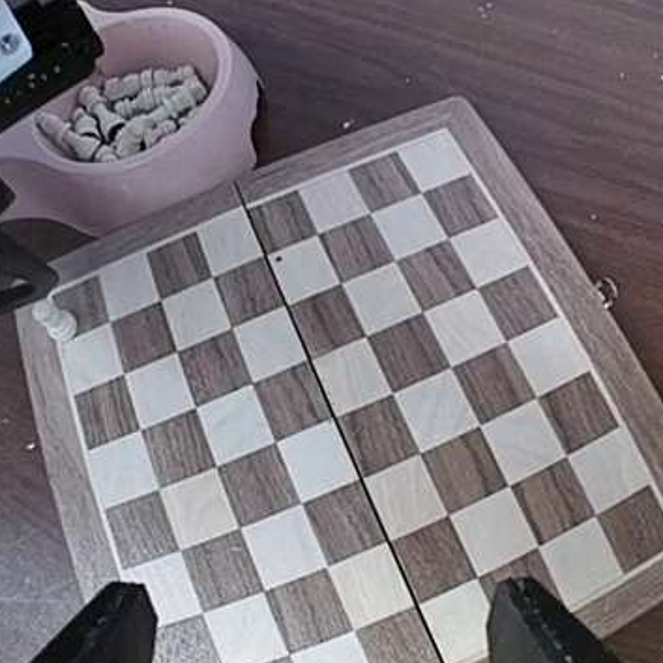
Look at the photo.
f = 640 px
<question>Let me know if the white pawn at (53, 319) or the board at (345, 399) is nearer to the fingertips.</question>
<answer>board</answer>
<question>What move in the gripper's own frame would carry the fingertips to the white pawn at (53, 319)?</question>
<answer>left 0.132 m; down 0.054 m; forward 0.206 m</answer>
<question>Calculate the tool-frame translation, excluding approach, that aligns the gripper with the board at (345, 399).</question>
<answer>right 0.013 m; down 0.079 m</answer>
